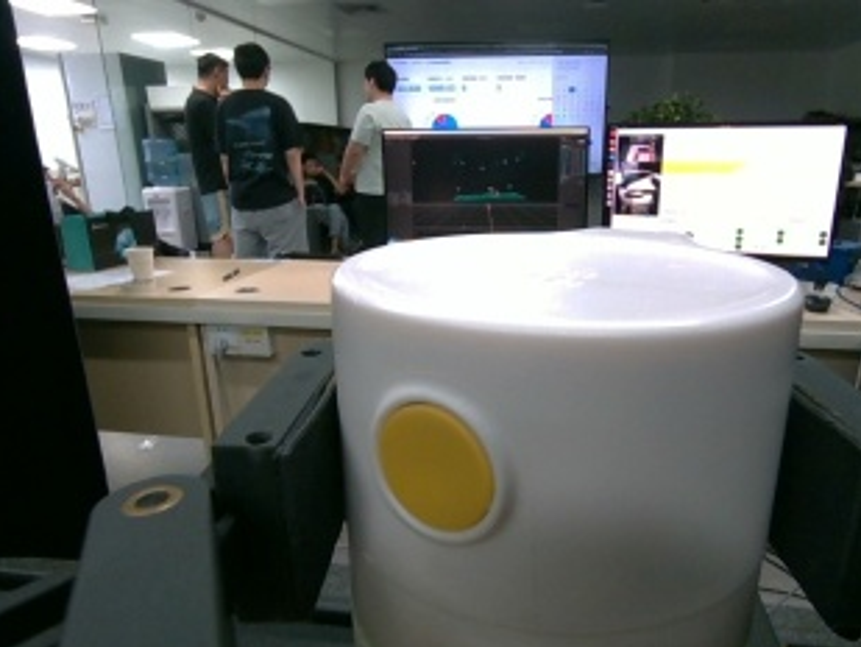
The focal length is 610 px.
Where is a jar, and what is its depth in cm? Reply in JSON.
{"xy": [567, 447], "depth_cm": 5.5}
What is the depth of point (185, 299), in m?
1.468
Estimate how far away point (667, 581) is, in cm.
6.0
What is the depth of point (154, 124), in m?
4.576
